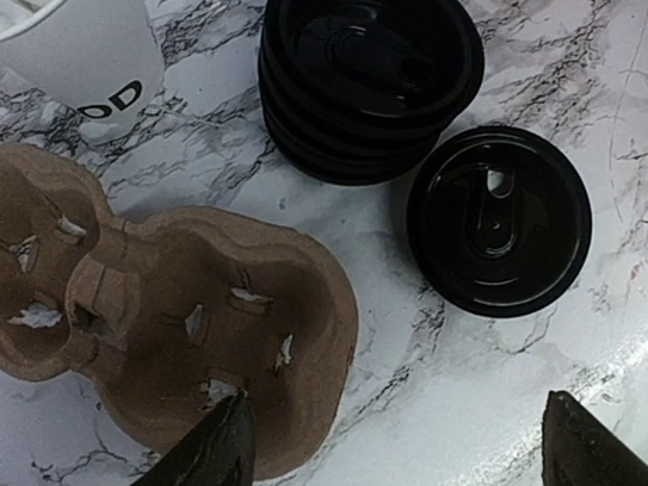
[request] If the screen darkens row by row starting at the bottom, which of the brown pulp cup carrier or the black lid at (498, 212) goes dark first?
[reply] the brown pulp cup carrier
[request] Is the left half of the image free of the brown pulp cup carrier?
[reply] no
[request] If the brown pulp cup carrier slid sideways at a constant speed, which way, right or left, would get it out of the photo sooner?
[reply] left
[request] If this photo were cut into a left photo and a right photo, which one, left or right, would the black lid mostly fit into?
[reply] right
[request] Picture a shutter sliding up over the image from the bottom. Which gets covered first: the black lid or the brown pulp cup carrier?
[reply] the brown pulp cup carrier
